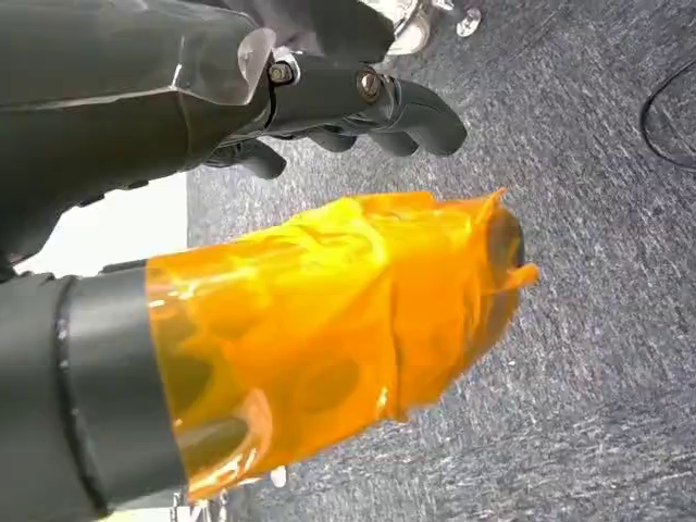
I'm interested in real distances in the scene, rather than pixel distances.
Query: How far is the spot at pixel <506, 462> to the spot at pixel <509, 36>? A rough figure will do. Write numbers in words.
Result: five hundred forty-nine millimetres
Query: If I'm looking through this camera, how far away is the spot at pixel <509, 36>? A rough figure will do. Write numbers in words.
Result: six hundred thirty millimetres
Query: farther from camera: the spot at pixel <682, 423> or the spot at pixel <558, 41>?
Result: the spot at pixel <558, 41>
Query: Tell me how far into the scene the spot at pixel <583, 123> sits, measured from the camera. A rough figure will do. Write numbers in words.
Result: five hundred thirty-six millimetres
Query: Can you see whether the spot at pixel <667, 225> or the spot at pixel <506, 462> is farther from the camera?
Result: the spot at pixel <506, 462>
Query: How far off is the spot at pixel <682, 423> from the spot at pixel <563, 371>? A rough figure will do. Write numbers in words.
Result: one hundred fifteen millimetres
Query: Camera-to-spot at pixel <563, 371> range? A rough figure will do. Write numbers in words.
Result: five hundred twelve millimetres
